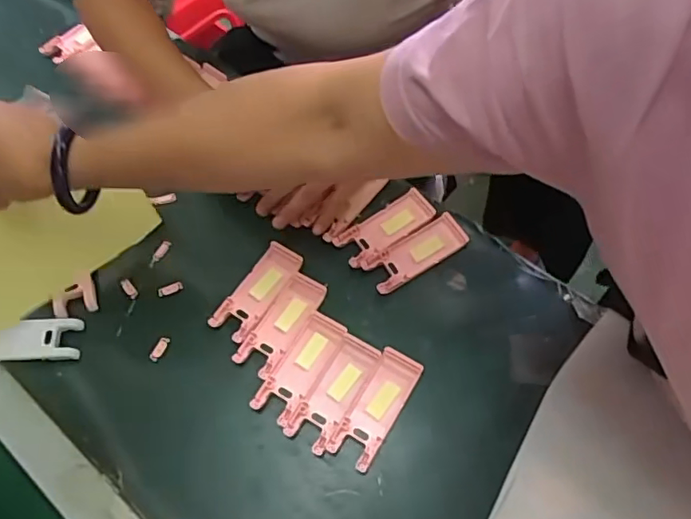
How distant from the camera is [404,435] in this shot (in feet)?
1.60

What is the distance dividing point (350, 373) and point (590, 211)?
304 millimetres

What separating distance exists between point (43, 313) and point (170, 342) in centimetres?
12.6

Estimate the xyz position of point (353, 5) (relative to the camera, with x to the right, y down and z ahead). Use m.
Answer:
(0.009, -0.272, 0.599)

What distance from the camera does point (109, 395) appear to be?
20.09 inches

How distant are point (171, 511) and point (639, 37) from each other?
46.2 centimetres

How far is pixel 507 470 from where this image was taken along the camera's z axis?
468 mm

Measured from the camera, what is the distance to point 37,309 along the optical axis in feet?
1.75

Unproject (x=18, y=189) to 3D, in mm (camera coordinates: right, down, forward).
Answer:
(-240, -51, 411)

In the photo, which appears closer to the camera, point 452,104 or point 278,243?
point 452,104

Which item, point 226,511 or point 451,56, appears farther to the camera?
point 226,511

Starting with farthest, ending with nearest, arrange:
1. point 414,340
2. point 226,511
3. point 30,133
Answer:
point 414,340
point 226,511
point 30,133

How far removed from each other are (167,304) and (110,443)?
13.7cm

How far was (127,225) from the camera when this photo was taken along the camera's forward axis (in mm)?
574

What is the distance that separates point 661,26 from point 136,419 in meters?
0.48

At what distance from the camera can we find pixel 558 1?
0.21 meters

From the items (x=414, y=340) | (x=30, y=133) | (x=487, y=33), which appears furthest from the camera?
(x=414, y=340)

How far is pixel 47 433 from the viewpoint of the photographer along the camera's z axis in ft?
1.62

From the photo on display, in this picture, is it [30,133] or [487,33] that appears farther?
[30,133]

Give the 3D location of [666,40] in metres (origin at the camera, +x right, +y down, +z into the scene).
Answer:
(0.104, -0.071, 0.182)

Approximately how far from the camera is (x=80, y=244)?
1.800 ft

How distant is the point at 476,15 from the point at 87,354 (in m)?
0.46

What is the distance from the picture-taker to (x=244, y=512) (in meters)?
0.46
